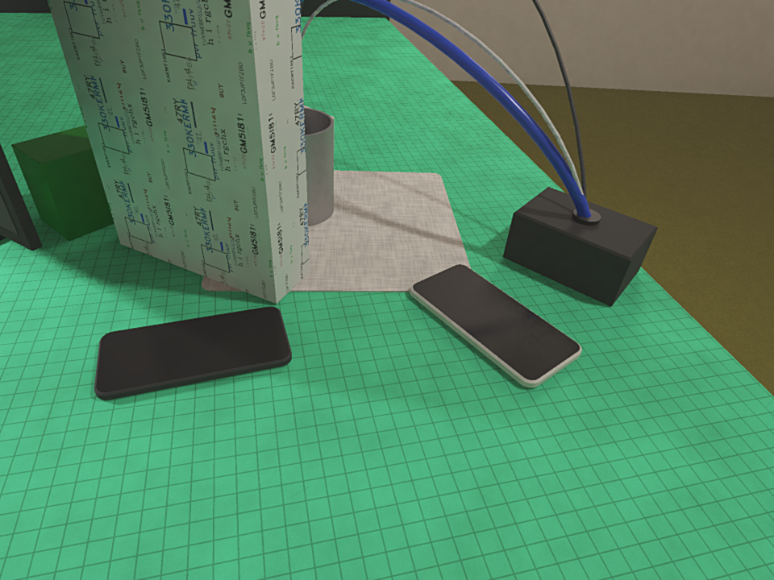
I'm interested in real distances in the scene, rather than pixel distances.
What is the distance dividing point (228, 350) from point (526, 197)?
44.1 cm

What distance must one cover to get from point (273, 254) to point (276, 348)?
0.082 m

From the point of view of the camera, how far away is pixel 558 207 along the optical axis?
55.7cm

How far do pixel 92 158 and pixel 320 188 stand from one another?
9.11 inches

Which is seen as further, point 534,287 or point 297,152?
point 534,287

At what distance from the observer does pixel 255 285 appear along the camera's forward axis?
493 millimetres

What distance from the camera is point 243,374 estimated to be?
1.404ft

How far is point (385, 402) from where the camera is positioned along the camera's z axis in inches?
16.31

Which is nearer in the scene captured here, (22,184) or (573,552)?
(573,552)

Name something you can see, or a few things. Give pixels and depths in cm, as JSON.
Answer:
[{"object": "block", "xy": [64, 182], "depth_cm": 52.6}]

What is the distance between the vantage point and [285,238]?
1.548 feet

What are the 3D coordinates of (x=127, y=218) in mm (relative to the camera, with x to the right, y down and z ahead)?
(-256, -71, 523)

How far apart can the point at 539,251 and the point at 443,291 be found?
0.116 metres

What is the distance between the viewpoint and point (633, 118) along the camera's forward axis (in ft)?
11.323

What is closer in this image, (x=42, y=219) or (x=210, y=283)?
(x=210, y=283)

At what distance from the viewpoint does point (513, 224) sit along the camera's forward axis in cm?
55.2

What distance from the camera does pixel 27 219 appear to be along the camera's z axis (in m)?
0.372

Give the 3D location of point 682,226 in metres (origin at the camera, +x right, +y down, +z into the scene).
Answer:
(1.327, -0.284, 2.378)
